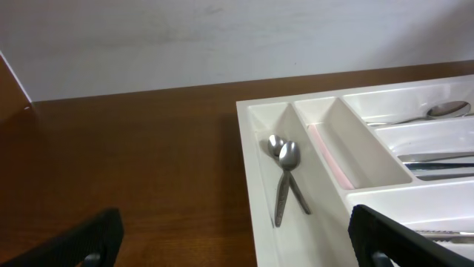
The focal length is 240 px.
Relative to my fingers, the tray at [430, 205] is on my right.
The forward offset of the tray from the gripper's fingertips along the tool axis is 12.0 cm.
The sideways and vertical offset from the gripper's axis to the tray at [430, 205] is 20.1 cm to the right and 10.3 cm down.
